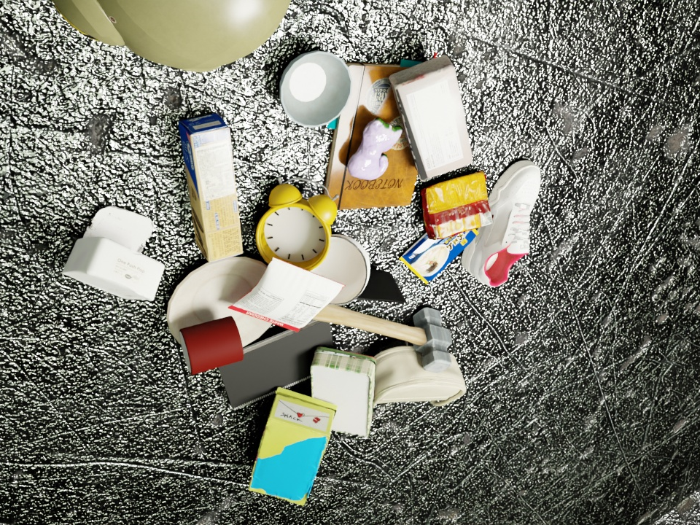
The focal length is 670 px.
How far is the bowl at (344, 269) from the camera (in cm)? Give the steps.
Edge pixels: (362, 246), (331, 302)
Real size ~ 10.4 cm
Size in the image = sqrt((362 - 331)**2 + (302 - 246)**2) = 64 px
Distance = focal length * real size / size in the image = 670 * 10.4 / 64 = 108.9 cm
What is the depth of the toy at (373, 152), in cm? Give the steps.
Edge pixels: (386, 123), (361, 179)
Real size ~ 9.4 cm
Size in the image = sqrt((386 - 361)**2 + (179 - 123)**2) = 61 px
Distance = focal length * real size / size in the image = 670 * 9.4 / 61 = 103.2 cm
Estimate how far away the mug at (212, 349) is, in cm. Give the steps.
Edge pixels: (183, 352), (240, 335)
Real size ~ 9.3 cm
Size in the image = sqrt((240 - 183)**2 + (352 - 335)**2) = 59 px
Distance = focal length * real size / size in the image = 670 * 9.3 / 59 = 105.6 cm
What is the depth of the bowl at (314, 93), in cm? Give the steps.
Edge pixels: (314, 51), (314, 127)
Real size ~ 10.6 cm
Size in the image = 127 - 51 = 76 px
Distance = focal length * real size / size in the image = 670 * 10.6 / 76 = 93.4 cm
